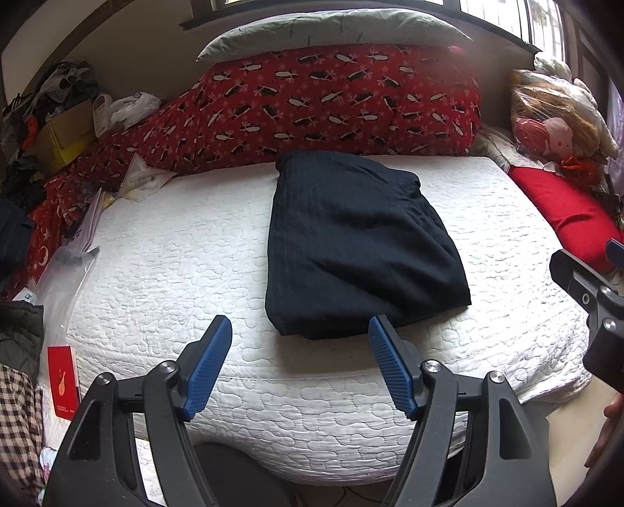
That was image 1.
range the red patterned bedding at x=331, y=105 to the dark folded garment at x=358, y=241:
43.3 centimeters
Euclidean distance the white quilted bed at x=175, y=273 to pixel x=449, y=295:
35.6 centimeters
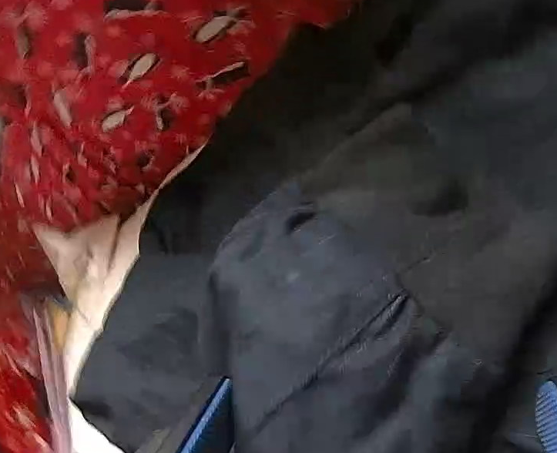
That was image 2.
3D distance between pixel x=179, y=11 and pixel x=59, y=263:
45.6 centimeters
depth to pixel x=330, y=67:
24.0 centimeters
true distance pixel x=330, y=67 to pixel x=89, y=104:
26.2 centimeters
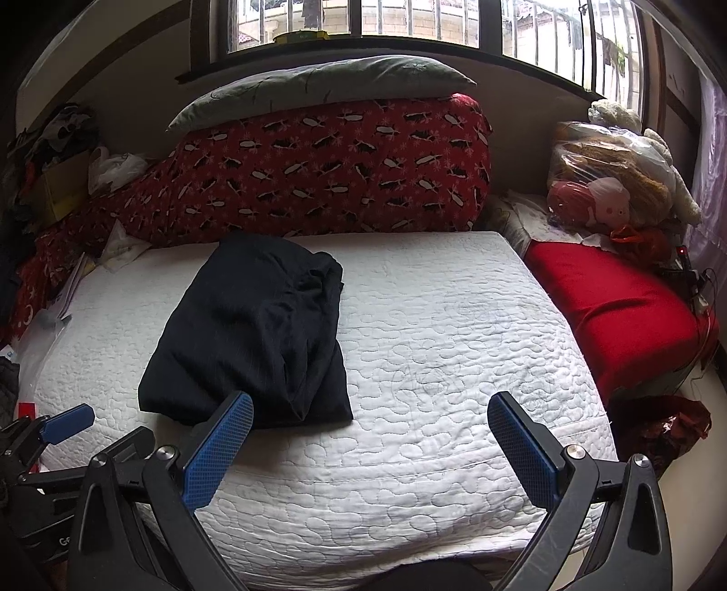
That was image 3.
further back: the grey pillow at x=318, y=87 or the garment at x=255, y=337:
The grey pillow
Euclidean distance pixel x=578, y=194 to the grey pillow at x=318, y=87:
69.3 centimeters
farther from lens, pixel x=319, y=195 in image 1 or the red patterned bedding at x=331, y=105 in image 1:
The red patterned bedding at x=331, y=105 in image 1
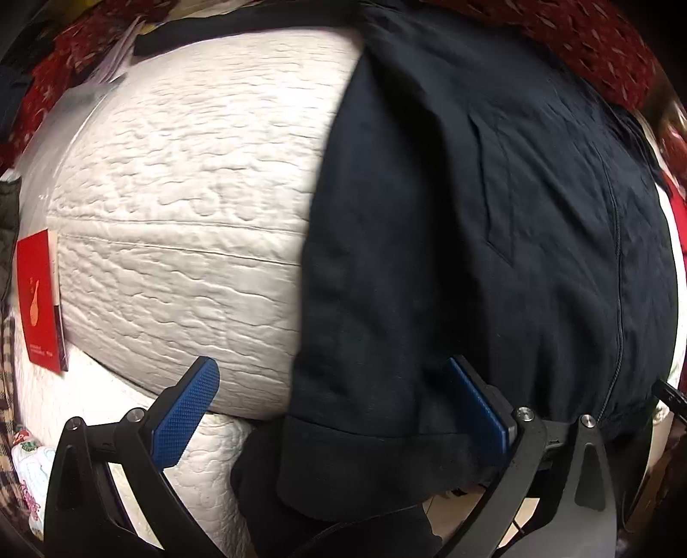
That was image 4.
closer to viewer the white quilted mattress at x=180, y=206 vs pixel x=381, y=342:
Pixel x=381, y=342
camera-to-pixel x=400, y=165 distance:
13.9 centimeters
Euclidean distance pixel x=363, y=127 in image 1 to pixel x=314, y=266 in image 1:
47.2 centimeters
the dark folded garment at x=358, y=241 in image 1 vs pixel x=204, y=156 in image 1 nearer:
The dark folded garment at x=358, y=241 in image 1
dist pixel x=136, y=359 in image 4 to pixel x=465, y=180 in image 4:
22.8 centimeters
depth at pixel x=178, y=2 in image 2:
31.4 centimeters
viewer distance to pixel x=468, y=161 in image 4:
12.9 centimeters
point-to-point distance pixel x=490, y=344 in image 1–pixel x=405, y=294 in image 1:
15.2 centimeters
